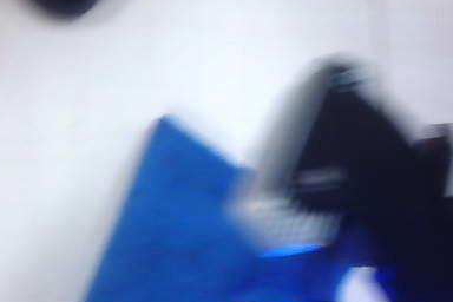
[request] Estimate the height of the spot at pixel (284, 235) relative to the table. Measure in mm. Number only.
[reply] 142
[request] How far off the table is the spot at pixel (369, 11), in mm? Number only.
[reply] 0
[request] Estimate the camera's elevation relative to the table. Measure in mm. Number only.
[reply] 305
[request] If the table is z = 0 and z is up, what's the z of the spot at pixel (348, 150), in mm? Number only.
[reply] 166
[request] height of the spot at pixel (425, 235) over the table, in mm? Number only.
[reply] 146
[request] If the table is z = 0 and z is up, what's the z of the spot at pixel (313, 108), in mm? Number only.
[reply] 166
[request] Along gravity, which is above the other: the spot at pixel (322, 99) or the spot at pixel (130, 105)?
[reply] spot at pixel (322, 99)
